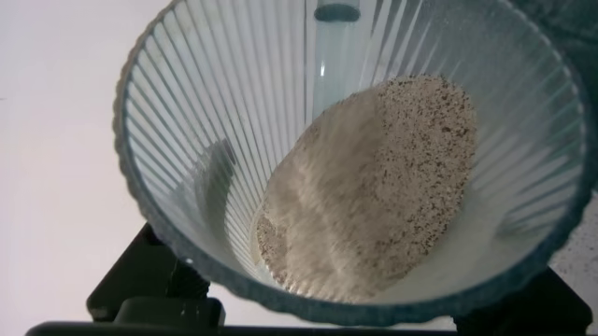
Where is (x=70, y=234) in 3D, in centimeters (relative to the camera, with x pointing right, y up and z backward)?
(-18.0, -5.5, -24.2)

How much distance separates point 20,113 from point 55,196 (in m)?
0.07

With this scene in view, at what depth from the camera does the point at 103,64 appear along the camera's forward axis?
222 millimetres

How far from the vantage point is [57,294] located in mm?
250

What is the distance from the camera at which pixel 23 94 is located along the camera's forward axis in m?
0.22

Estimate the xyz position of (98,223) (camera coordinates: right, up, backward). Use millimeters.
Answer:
(-158, -46, -243)

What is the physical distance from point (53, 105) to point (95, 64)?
0.142 feet

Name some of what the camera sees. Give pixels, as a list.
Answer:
- ribbed translucent cup (215, 140)
- off-white speckled powder (375, 187)

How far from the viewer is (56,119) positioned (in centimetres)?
22.4

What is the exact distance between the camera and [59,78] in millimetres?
219

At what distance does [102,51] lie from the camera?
0.719ft

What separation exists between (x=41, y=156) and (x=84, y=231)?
0.07 meters

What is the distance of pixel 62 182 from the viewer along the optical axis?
23.3cm

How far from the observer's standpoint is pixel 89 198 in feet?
0.78
